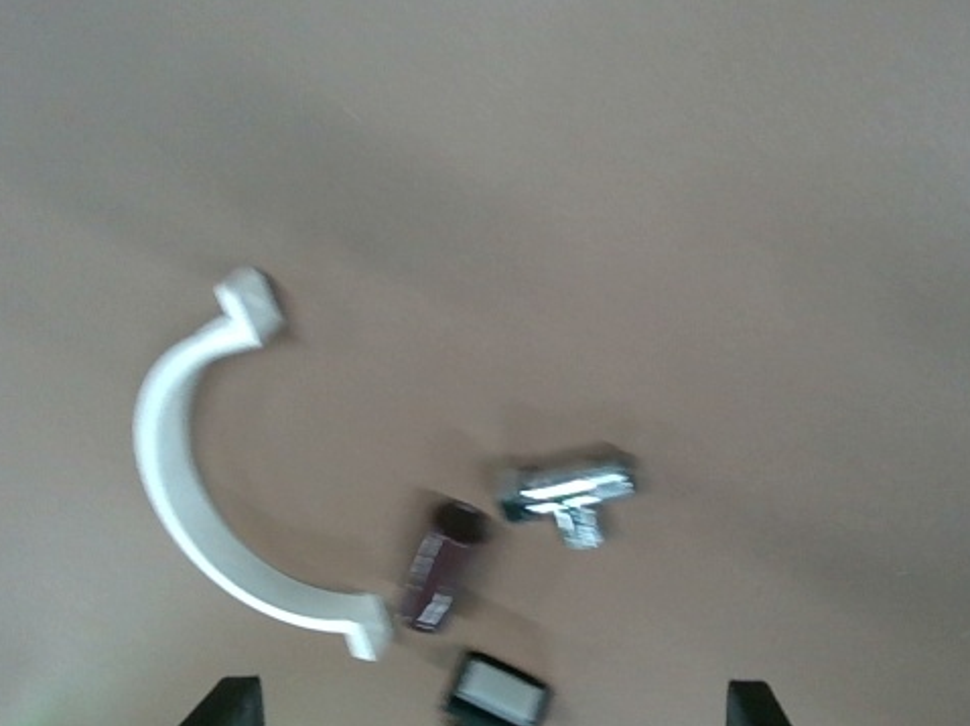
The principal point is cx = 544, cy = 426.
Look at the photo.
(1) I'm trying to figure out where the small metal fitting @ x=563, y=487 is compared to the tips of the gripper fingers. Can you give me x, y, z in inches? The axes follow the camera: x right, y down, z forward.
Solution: (0.7, -1.4, 7.1)
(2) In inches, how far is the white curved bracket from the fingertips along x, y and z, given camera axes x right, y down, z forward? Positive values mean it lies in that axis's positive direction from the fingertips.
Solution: (-4.6, -4.3, 7.0)
